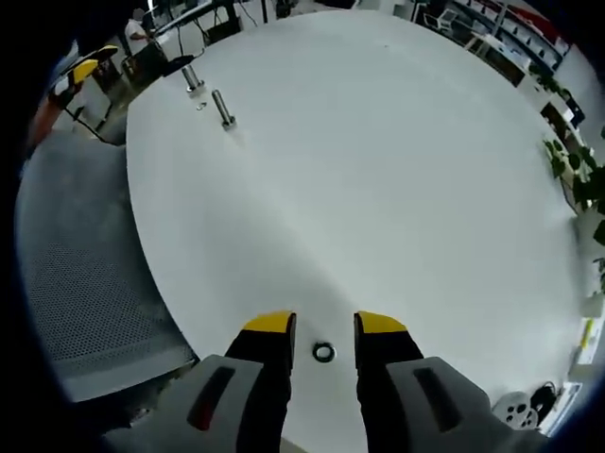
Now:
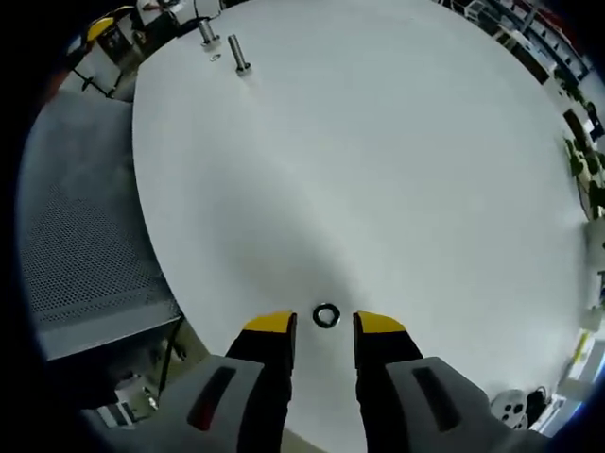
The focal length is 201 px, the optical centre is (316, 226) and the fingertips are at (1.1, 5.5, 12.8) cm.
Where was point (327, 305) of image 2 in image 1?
[325, 344]
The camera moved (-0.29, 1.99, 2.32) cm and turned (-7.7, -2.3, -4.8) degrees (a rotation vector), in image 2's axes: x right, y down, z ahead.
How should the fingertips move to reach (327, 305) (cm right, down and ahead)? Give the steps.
Same point in image 1: (325, 344)
Lens distortion: too large to triangulate
Depth by eye: about 13.5 cm
Right of the camera: about 0.8 cm
Down from the camera: about 5.7 cm
Offset = (right, down, depth) - fingertips = (0.8, 5.7, 13.5) - (1.1, 5.5, 12.8) = (-0.3, 0.2, 0.7) cm
Between the fingers? maybe
